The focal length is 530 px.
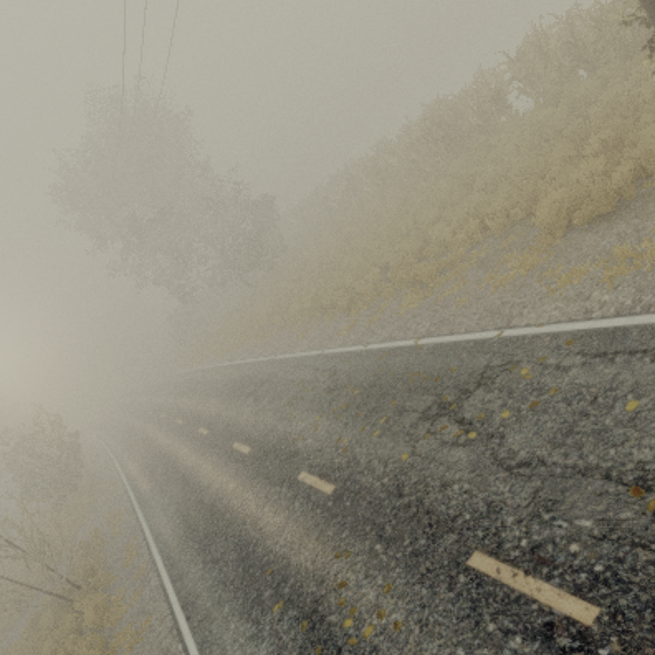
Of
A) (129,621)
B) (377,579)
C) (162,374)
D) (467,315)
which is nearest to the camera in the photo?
(377,579)

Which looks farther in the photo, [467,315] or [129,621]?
[129,621]

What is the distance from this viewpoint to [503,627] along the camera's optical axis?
482 cm

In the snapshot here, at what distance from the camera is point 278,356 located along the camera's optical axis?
18762mm

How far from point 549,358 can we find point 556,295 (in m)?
1.86

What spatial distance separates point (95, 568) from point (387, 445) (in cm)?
1323

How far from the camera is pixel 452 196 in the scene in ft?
56.7

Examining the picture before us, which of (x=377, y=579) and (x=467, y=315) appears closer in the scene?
(x=377, y=579)

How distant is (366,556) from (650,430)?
363 cm

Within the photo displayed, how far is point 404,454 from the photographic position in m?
8.15

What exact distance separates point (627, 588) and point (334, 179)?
32261 millimetres

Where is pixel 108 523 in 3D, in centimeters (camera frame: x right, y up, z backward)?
(-900, -805, -2008)

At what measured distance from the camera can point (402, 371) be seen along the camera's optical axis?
1056cm

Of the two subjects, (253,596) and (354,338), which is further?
(354,338)

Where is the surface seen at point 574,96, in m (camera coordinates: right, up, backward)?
(6.08, 5.65, -14.94)

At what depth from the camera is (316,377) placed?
1392cm

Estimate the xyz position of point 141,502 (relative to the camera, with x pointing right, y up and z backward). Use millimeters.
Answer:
(-6828, -6406, -18155)

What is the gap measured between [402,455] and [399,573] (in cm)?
215

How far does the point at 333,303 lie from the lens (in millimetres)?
18523

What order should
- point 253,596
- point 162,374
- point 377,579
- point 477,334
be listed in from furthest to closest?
1. point 162,374
2. point 477,334
3. point 253,596
4. point 377,579

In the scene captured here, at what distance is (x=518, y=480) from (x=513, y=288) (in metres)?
4.98

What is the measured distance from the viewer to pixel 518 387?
755cm
